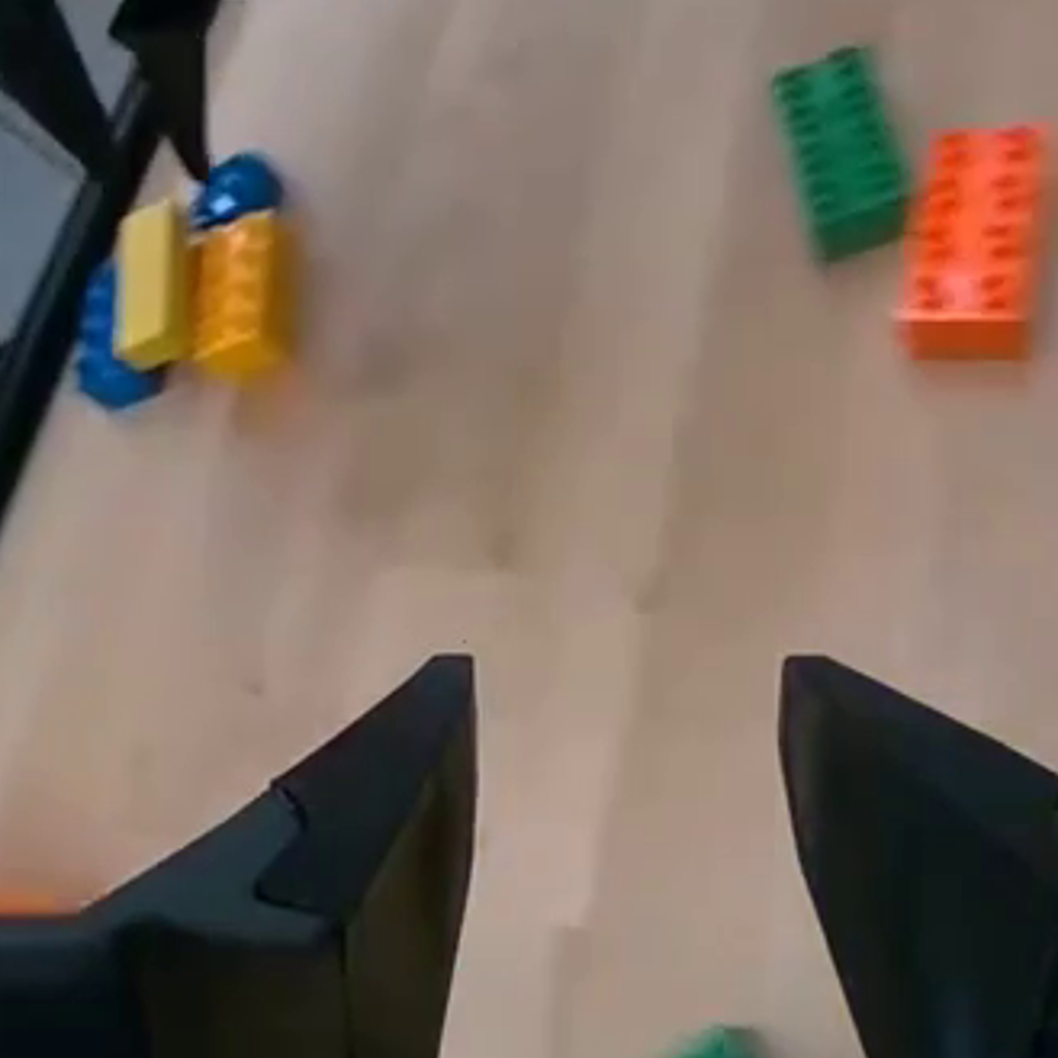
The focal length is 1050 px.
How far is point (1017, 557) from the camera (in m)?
0.261
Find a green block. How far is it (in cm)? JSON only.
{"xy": [850, 168], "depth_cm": 30.6}
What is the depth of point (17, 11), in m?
0.242
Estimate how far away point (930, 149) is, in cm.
31.9
